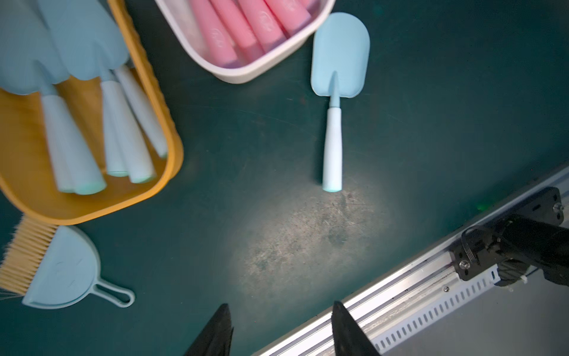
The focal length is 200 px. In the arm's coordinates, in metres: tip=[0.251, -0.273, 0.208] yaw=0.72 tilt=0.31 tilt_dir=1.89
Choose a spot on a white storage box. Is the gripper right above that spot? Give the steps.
White storage box: at (246, 72)
Where the gripper would land: (264, 199)
Error right in the picture ≈ -0.018 m
Error up in the picture ≈ 0.136 m
Picture right, in the arm's axes = (cos(yaw), sin(yaw)) = (cos(0.72), sin(0.72)) = (0.752, 0.659)
Picture up, in the arm's axes = (-sin(yaw), cos(yaw)) = (-0.659, 0.752)
Move = error right * picture right + error up * picture up = -0.018 * (0.752, 0.659) + 0.136 * (-0.659, 0.752) = (-0.103, 0.090) m
Target = tip + move = (0.251, -0.273) + (-0.103, 0.090) = (0.148, -0.183) m
Distance to move = sqrt((-0.103)^2 + 0.090^2) = 0.137 m
Lined up (within 0.02 m)? 0.137 >= 0.02, so no
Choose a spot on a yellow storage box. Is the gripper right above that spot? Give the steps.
Yellow storage box: at (166, 123)
Where the gripper would land: (264, 199)
Error right in the picture ≈ -0.099 m
Error up in the picture ≈ 0.091 m
Picture right, in the arm's axes = (cos(yaw), sin(yaw)) = (cos(0.72), sin(0.72)) = (0.752, 0.659)
Picture up, in the arm's axes = (-sin(yaw), cos(yaw)) = (-0.659, 0.752)
Move = error right * picture right + error up * picture up = -0.099 * (0.752, 0.659) + 0.091 * (-0.659, 0.752) = (-0.134, 0.003) m
Target = tip + move = (0.251, -0.273) + (-0.134, 0.003) = (0.117, -0.270) m
Distance to move = sqrt((-0.134)^2 + 0.003^2) = 0.134 m
Lined up (within 0.02 m)? 0.134 >= 0.02, so no
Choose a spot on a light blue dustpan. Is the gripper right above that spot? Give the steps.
Light blue dustpan: at (67, 271)
Where the gripper would land: (264, 199)
Error right in the picture ≈ -0.267 m
Error up in the picture ≈ -0.083 m
Picture right, in the arm's axes = (cos(yaw), sin(yaw)) = (cos(0.72), sin(0.72)) = (0.752, 0.659)
Picture up, in the arm's axes = (-sin(yaw), cos(yaw)) = (-0.659, 0.752)
Move = error right * picture right + error up * picture up = -0.267 * (0.752, 0.659) + (-0.083) * (-0.659, 0.752) = (-0.146, -0.238) m
Target = tip + move = (0.251, -0.273) + (-0.146, -0.238) = (0.105, -0.511) m
Distance to move = sqrt((-0.146)^2 + (-0.238)^2) = 0.279 m
Lined up (within 0.02 m)? 0.279 >= 0.02, so no
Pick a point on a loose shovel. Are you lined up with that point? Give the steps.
Loose shovel: at (335, 92)
Where the gripper would land: (264, 199)
Error right in the picture ≈ 0.095 m
Error up in the picture ≈ 0.135 m
Picture right, in the arm's axes = (cos(yaw), sin(yaw)) = (cos(0.72), sin(0.72)) = (0.752, 0.659)
Picture up, in the arm's axes = (-sin(yaw), cos(yaw)) = (-0.659, 0.752)
Move = error right * picture right + error up * picture up = 0.095 * (0.752, 0.659) + 0.135 * (-0.659, 0.752) = (-0.018, 0.164) m
Target = tip + move = (0.251, -0.273) + (-0.018, 0.164) = (0.233, -0.109) m
Distance to move = sqrt((-0.018)^2 + 0.164^2) = 0.165 m
Lined up (within 0.02 m)? 0.165 >= 0.02, so no
